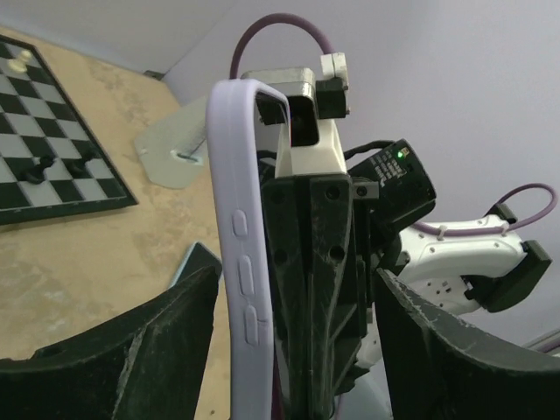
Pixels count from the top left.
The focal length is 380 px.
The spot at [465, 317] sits 77.3 centimeters from the camera.
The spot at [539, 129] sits 70.0 centimeters from the camera.
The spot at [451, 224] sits 40.4 centimeters from the camera.
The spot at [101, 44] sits 82.9 centimeters from the camera.
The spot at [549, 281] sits 70.7 centimeters from the camera.
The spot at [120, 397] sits 7.6 centimeters from the camera.
